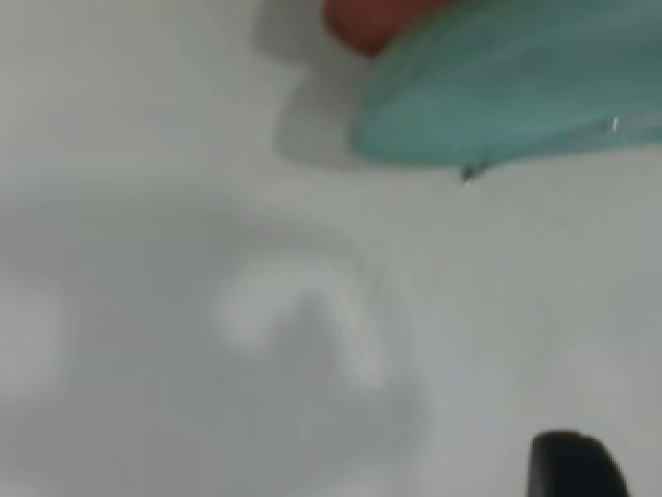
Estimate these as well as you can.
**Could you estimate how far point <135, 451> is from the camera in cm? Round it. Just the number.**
38

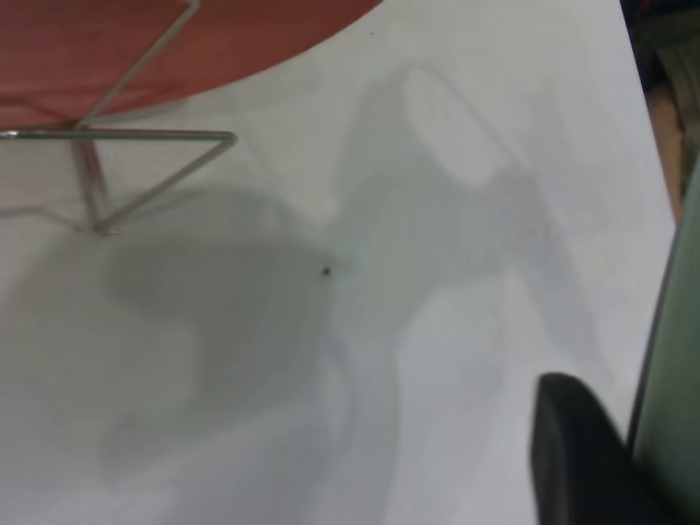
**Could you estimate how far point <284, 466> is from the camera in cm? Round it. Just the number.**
22

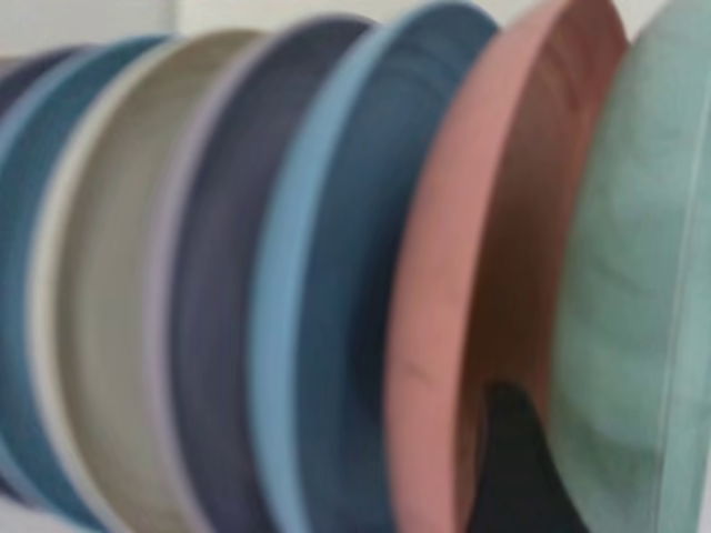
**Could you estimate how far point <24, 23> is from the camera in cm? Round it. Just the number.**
52

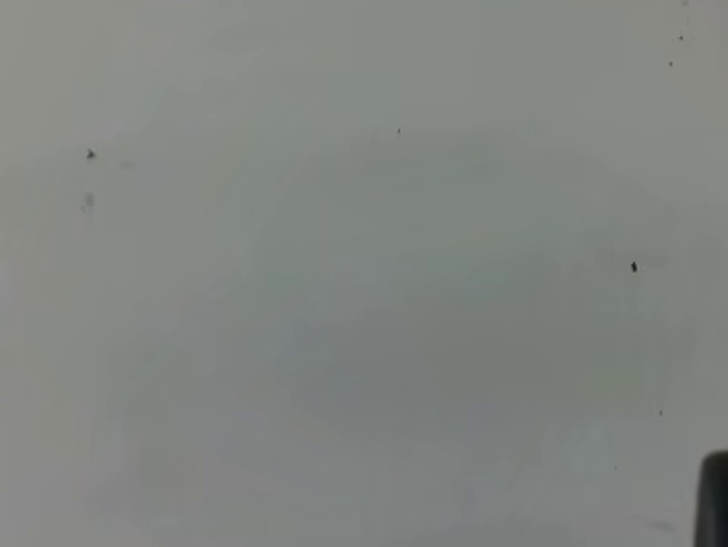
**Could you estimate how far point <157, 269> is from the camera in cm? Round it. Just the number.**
49

